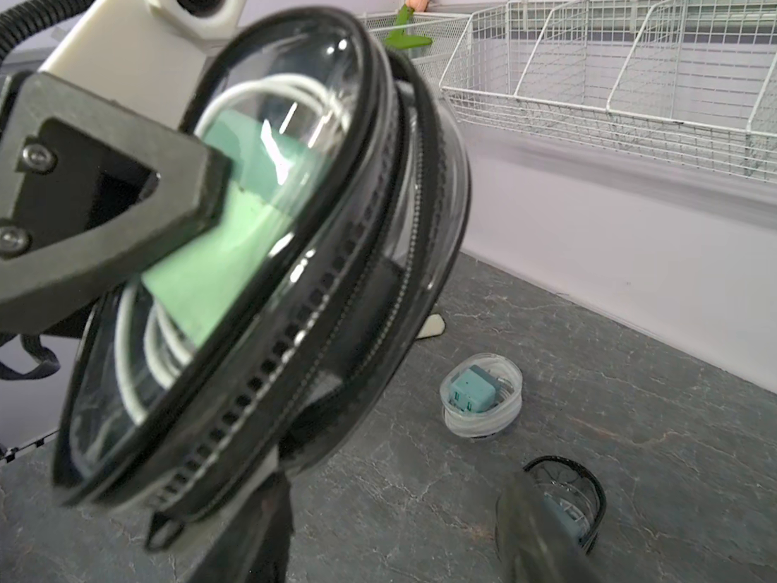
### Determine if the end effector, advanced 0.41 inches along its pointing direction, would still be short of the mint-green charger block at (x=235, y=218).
Yes.

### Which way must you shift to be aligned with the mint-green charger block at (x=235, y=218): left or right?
Left.

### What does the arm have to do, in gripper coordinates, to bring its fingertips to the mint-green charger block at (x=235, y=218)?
Left 1.2 inches / up 1.9 inches / forward 0.8 inches.

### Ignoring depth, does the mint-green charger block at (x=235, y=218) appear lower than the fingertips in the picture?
No.

